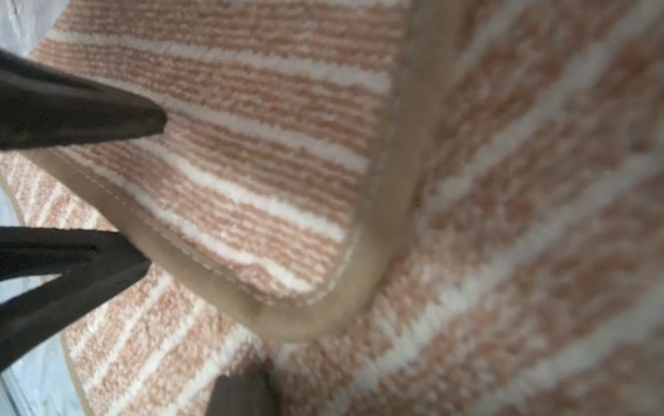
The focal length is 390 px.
Seen from the camera, which is farther off, the point at [449, 162] or the point at [154, 181]? Return JSON.
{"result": "point at [154, 181]"}
How far from the camera would you say the point at [424, 351] is (centimetres)? Return JSON.
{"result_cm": 7.8}
Looking at this photo, what's the depth of the point at [428, 172] (centimetres)? Return JSON.
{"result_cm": 7.6}
Could you check if the point at [420, 312] is closer to the camera than 3 centimeters? Return JSON.
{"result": false}
Could you check if the point at [463, 278] is closer to the camera than 5 centimeters? Return JSON.
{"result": false}
Checking: how far is the point at [570, 228] from my camera right now (centimetres)? Return JSON.
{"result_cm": 6.7}
Calculate the distance from the point at [420, 312] to the point at [154, 181]. Give it in centimetres. Return JSON.
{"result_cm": 8.0}
